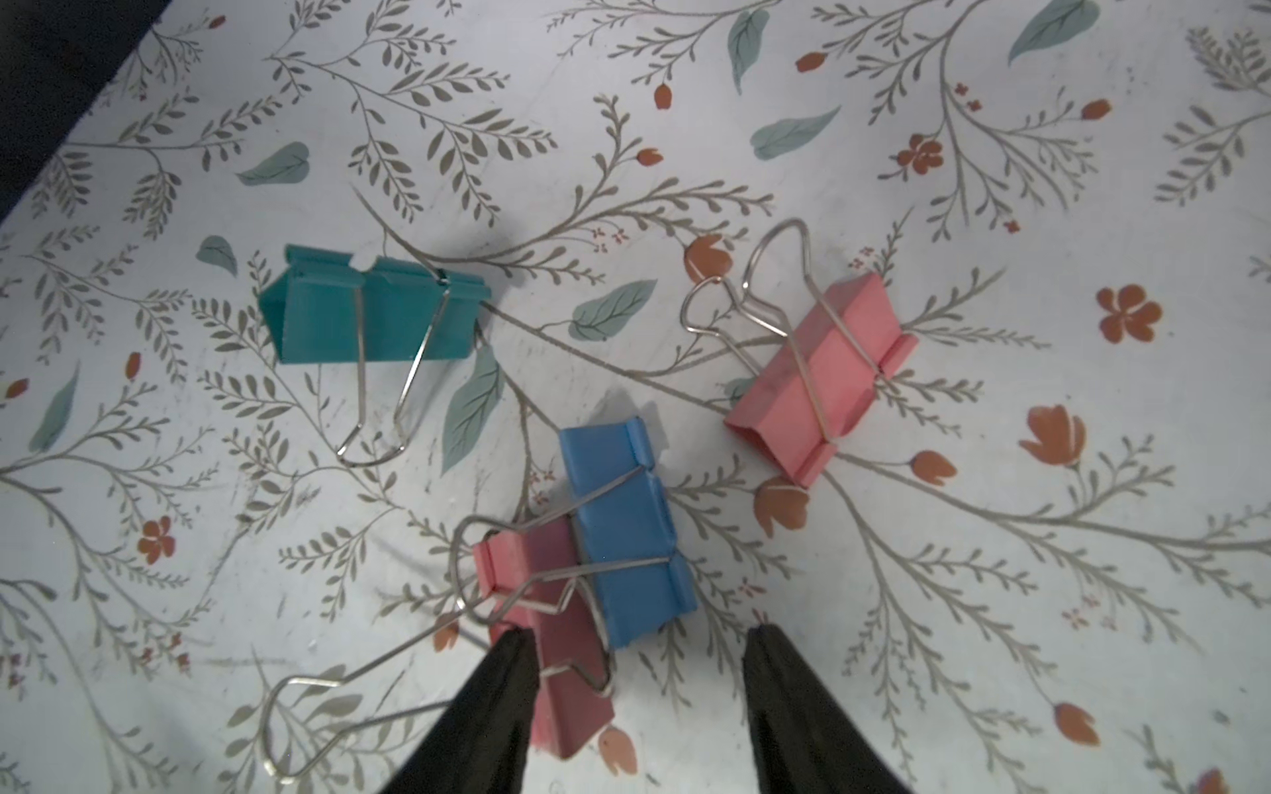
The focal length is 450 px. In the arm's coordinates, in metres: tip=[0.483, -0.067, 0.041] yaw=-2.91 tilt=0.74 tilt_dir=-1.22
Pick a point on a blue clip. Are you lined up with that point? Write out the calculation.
Blue clip: at (619, 530)
Going straight down, the gripper lands at: (641, 634)
Offset right in the image: about -0.006 m
Offset up in the image: about 0.023 m
Image right, in the arm's axes = (cos(yaw), sin(yaw)) = (cos(-2.91), sin(-2.91)) = (-0.973, -0.230)
Image up, in the arm's axes = (-sin(yaw), cos(yaw)) = (0.230, -0.973)
Move = offset right * image right + offset up * image up = -0.006 * (-0.973, -0.230) + 0.023 * (0.230, -0.973) = (0.011, -0.021) m
New position = tip + move = (0.483, -0.067) + (0.011, -0.021) = (0.494, -0.088) m
Distance to move = sqrt(0.011^2 + (-0.021)^2) = 0.024 m
Lined up (within 0.02 m)? 0.024 >= 0.02, so no
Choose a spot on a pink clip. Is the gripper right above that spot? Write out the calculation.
Pink clip: at (819, 375)
Going straight down, the gripper lands at: (641, 634)
Offset right in the image: about 0.047 m
Offset up in the image: about 0.060 m
Image right, in the arm's axes = (cos(yaw), sin(yaw)) = (cos(-2.91), sin(-2.91)) = (-0.973, -0.230)
Image up, in the arm's axes = (-sin(yaw), cos(yaw)) = (0.230, -0.973)
Move = offset right * image right + offset up * image up = 0.047 * (-0.973, -0.230) + 0.060 * (0.230, -0.973) = (-0.032, -0.069) m
New position = tip + move = (0.483, -0.067) + (-0.032, -0.069) = (0.451, -0.136) m
Distance to move = sqrt((-0.032)^2 + (-0.069)^2) = 0.076 m
Lined up (within 0.02 m)? 0.076 >= 0.02, so no
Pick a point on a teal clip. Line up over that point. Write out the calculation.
Teal clip: at (375, 315)
Going straight down, the gripper lands at: (641, 634)
Offset right in the image: about -0.069 m
Offset up in the image: about 0.074 m
Image right, in the arm's axes = (cos(yaw), sin(yaw)) = (cos(-2.91), sin(-2.91)) = (-0.973, -0.230)
Image up, in the arm's axes = (-sin(yaw), cos(yaw)) = (0.230, -0.973)
Move = offset right * image right + offset up * image up = -0.069 * (-0.973, -0.230) + 0.074 * (0.230, -0.973) = (0.084, -0.056) m
New position = tip + move = (0.483, -0.067) + (0.084, -0.056) = (0.567, -0.123) m
Distance to move = sqrt(0.084^2 + (-0.056)^2) = 0.101 m
Already lined up (within 0.02 m)? 0.101 >= 0.02, so no
